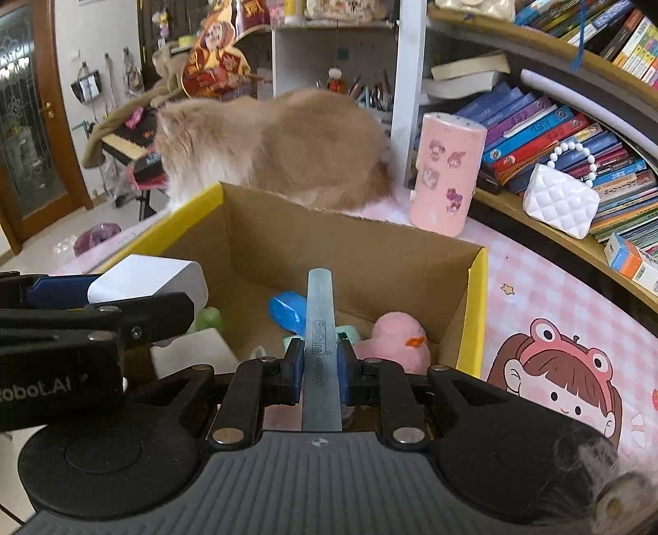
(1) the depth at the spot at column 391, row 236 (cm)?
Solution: 22.4 centimeters
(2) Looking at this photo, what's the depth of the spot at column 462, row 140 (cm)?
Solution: 31.7 centimeters
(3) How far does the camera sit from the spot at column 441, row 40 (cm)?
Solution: 39.1 centimeters
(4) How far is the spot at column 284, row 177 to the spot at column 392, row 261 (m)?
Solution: 0.252 meters
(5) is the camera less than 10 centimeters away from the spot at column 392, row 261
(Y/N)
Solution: N
